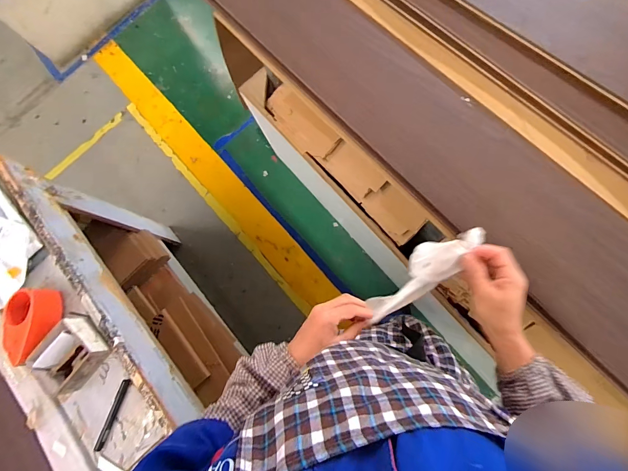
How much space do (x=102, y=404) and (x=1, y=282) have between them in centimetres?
34.3

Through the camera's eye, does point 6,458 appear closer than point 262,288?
Yes

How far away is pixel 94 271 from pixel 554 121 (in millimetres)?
1036

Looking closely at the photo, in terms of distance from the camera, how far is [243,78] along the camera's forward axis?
1.143 m

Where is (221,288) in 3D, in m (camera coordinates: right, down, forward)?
(-0.415, 0.236, 1.462)

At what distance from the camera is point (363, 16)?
0.739 m

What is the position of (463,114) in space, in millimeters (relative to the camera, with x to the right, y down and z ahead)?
(298, -242, 654)

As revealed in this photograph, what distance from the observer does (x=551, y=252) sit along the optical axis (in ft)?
2.008

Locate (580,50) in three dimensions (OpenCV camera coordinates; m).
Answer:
(0.504, -0.350, 0.621)

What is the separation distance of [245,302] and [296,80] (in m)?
0.986

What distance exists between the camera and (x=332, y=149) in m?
0.957

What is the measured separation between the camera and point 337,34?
2.436ft

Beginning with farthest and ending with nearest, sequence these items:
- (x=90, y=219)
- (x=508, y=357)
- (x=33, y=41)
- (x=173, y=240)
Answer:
(x=33, y=41) > (x=173, y=240) > (x=90, y=219) > (x=508, y=357)

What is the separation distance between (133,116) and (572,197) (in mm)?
1907

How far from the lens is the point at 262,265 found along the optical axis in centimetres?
147.8

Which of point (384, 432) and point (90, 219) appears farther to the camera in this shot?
point (90, 219)

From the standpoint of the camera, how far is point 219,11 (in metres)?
0.789

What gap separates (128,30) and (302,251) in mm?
1639

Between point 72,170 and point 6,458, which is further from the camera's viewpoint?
point 72,170

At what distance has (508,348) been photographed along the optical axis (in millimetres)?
398

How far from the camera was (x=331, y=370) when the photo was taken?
0.337m

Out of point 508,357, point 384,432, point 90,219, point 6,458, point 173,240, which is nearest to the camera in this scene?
point 384,432

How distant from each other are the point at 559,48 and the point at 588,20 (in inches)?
2.24
